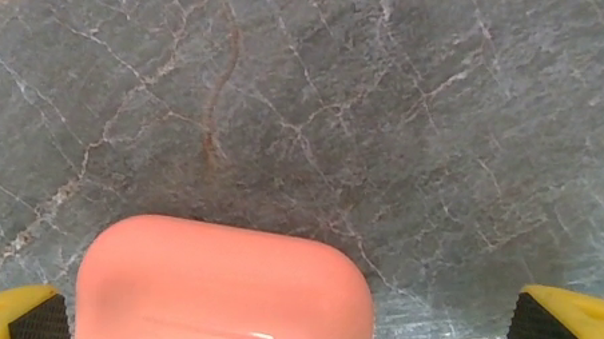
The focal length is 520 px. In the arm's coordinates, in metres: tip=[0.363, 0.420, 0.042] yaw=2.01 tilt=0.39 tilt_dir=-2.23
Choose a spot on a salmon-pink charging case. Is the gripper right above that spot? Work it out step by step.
Salmon-pink charging case: pixel (225, 324)
Spot straight below the gripper: (289, 304)
Gap right in the image ≈ -0.011 m
Gap up in the image ≈ -0.006 m
Image right, in the arm's axes = (cos(yaw), sin(yaw)) = (cos(2.01), sin(2.01)) = (-0.425, 0.905)
Image up, in the arm's axes = (-sin(yaw), cos(yaw)) = (-0.905, -0.425)
Move = gap right × image right + gap up × image up = -0.011 × (-0.425, 0.905) + (-0.006) × (-0.905, -0.425) = (0.010, -0.007) m
Goal = tip + move = (0.363, 0.420) + (0.010, -0.007) = (0.373, 0.413) m
Distance to move = √(0.010² + (-0.007)²) = 0.012 m
Lined up (within 0.02 m)? 0.012 < 0.02, so yes
